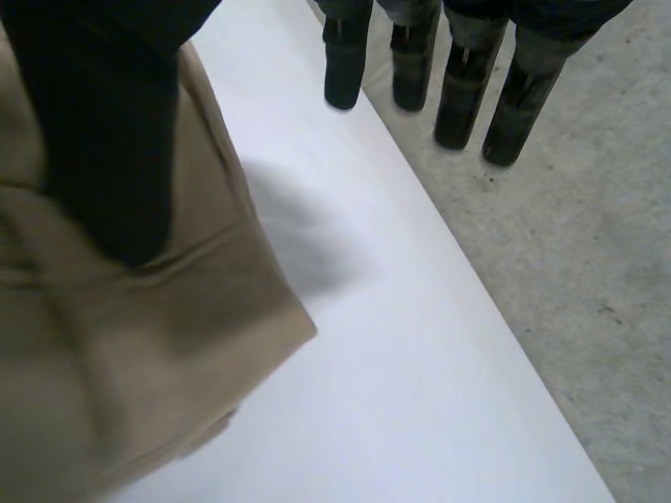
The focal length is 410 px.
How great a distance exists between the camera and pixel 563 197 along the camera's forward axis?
485 millimetres

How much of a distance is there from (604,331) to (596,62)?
0.31 meters

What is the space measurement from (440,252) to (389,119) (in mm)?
213

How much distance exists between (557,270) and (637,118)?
0.19 metres

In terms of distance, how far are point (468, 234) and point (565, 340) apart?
0.569 ft

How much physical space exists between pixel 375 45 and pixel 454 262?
0.32m

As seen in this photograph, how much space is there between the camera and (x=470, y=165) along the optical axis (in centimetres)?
52.9

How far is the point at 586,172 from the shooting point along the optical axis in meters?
0.47

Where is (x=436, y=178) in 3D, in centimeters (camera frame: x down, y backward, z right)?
(-9.3, -55.1, 14.0)

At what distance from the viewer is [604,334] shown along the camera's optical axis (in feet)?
1.58

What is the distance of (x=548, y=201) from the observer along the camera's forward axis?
19.38 inches

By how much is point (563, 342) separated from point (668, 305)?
0.11 m

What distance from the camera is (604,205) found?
0.47 metres

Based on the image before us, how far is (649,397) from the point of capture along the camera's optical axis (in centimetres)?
46.7

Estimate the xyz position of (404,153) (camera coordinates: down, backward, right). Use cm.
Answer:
(-12.9, -56.5, 9.9)

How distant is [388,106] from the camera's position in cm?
56.9

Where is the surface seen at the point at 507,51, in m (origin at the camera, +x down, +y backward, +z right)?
(-0.236, -0.493, 0.212)

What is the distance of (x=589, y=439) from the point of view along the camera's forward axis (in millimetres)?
499
